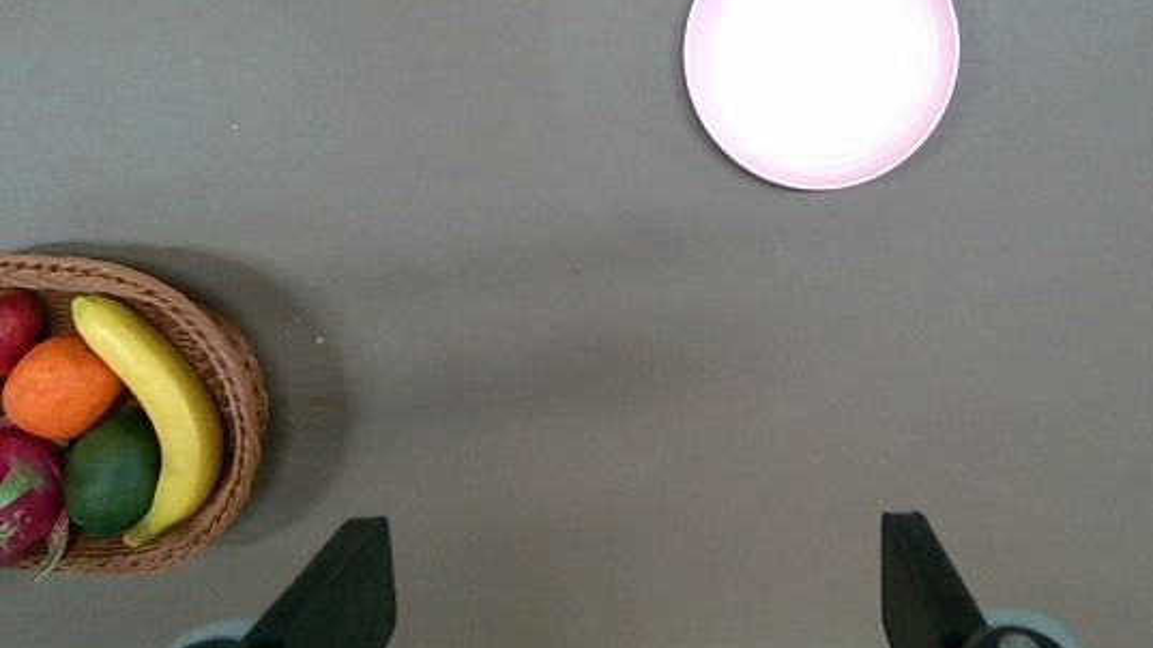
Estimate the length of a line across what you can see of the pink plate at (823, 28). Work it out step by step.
Actual size ≈ 19.7 cm
Endpoints: (686, 50), (958, 50)
Apparent size = 958 − 686 = 272 px
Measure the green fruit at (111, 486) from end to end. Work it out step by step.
Actual size ≈ 8.7 cm
Endpoints: (111, 415), (111, 533)
Apparent size = 533 − 415 = 118 px
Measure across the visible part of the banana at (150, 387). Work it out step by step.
Actual size ≈ 16.2 cm
Endpoints: (132, 310), (181, 519)
Apparent size = √((181 − 132)² + (519 − 310)²) = 215 px
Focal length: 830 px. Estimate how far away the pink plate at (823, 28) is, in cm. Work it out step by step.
Distance from the camera = focal length × actual size / apparent size = 830 × 19.7 / 272 = 60.1 cm
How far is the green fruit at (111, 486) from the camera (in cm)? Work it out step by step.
Distance from the camera = focal length × actual size / apparent size = 830 × 8.7 / 118 = 61.2 cm
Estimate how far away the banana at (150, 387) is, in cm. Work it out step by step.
Distance from the camera = focal length × actual size / apparent size = 830 × 16.2 / 215 = 62.5 cm
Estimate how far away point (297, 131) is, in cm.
64.2
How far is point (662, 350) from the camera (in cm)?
65.5
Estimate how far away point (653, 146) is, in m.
0.632
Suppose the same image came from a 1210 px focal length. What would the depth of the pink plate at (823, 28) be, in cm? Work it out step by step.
Distance from the camera = focal length × actual size / apparent size = 1210 × 19.7 / 272 = 87.6 cm
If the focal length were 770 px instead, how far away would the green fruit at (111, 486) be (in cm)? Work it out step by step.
Distance from the camera = focal length × actual size / apparent size = 770 × 8.7 / 118 = 56.8 cm
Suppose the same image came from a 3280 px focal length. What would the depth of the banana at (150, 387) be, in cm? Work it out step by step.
Distance from the camera = focal length × actual size / apparent size = 3280 × 16.2 / 215 = 247.1 cm
